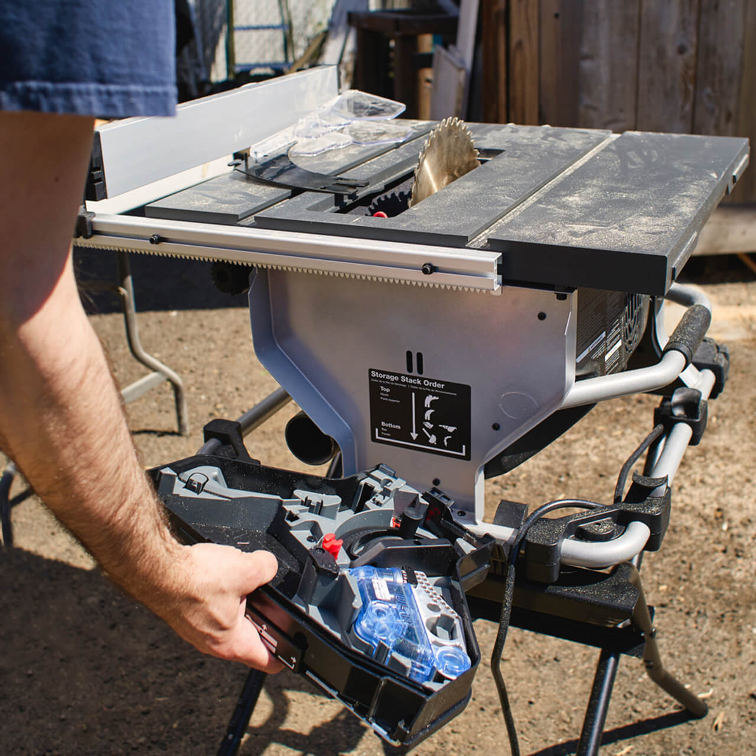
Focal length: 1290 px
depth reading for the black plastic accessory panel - 1.5 m.
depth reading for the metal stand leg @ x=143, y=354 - 3.3 m.
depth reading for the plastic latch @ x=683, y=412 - 2.0 m.
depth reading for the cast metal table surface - 1.7 m.
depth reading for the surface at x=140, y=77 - 1.2 m.
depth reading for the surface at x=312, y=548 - 1.6 m.
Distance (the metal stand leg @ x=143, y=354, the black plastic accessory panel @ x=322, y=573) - 1.9 m.
